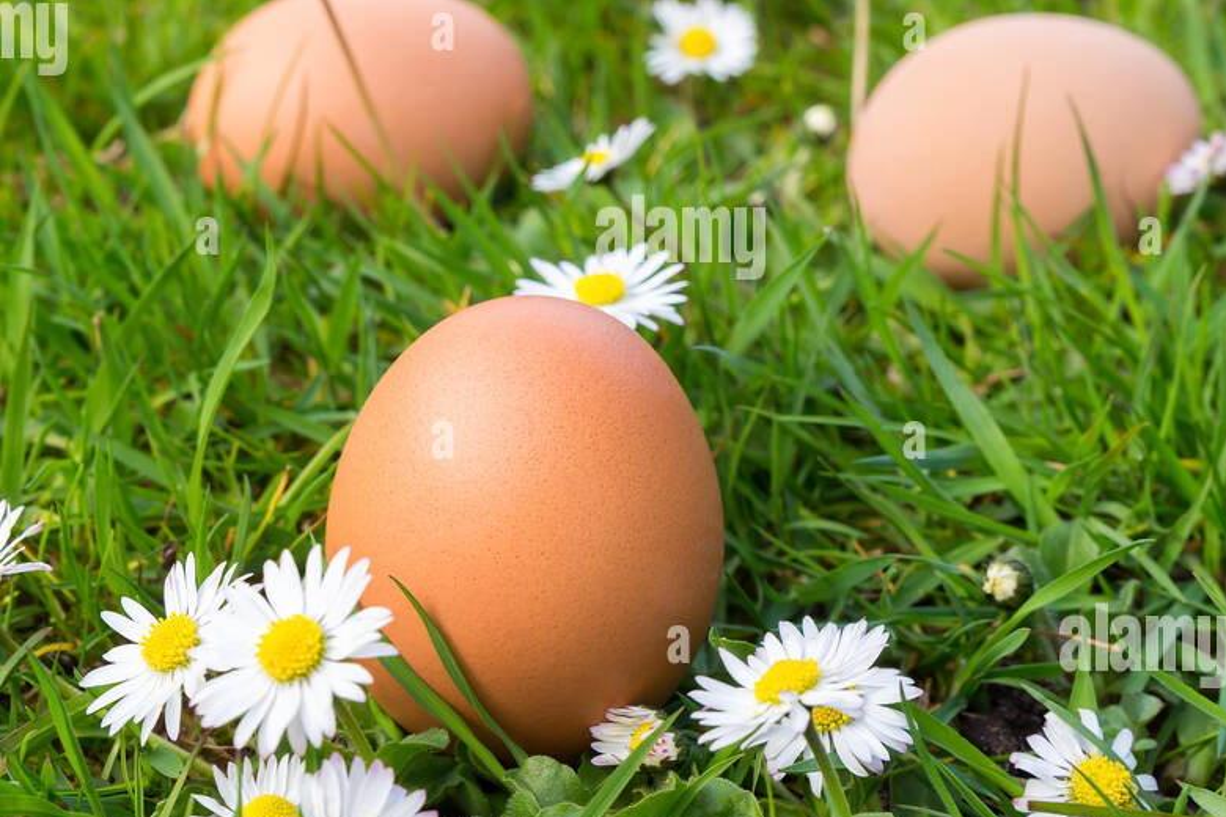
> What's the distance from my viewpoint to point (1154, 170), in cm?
~38.2 centimeters
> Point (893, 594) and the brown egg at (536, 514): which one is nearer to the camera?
The brown egg at (536, 514)
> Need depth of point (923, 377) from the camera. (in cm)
~36.1 centimeters
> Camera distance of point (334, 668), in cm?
~28.2 centimeters
